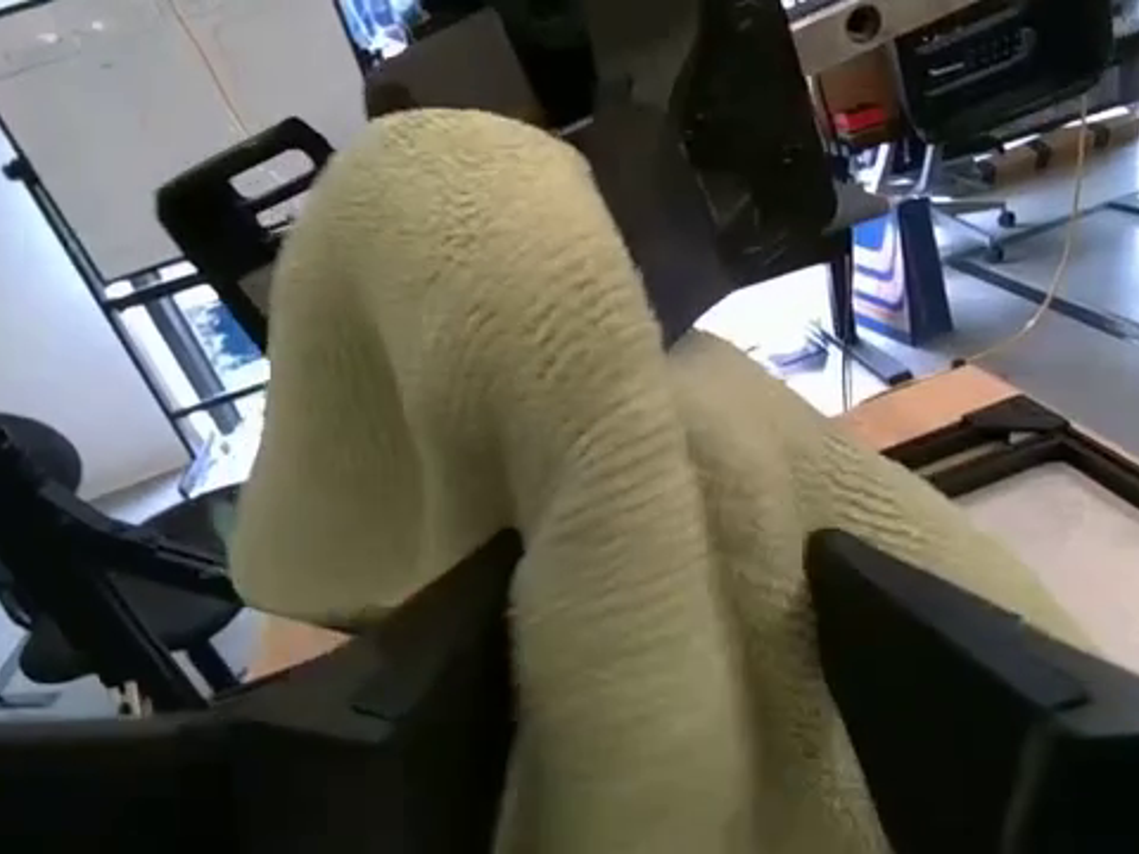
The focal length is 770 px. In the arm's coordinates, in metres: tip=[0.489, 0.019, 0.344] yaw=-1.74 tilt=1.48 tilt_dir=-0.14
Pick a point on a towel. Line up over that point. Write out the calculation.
Towel: at (618, 591)
Going straight down, the gripper lands at: (678, 561)
Error right in the picture ≈ -0.006 m
Error up in the picture ≈ -0.021 m
Picture right, in the arm's axes = (cos(yaw), sin(yaw)) = (cos(-1.74), sin(-1.74)) = (-0.168, -0.986)
Picture up, in the arm's axes = (-sin(yaw), cos(yaw)) = (0.986, -0.168)
Move = error right * picture right + error up * picture up = -0.006 * (-0.168, -0.986) + (-0.021) * (0.986, -0.168) = (-0.020, 0.009) m
Goal = tip + move = (0.489, 0.019) + (-0.020, 0.009) = (0.469, 0.028) m
Length of the move = sqrt((-0.020)^2 + 0.009^2) = 0.022 m
Lined up to begin with (within 0.02 m)? 0.022 >= 0.02, so no
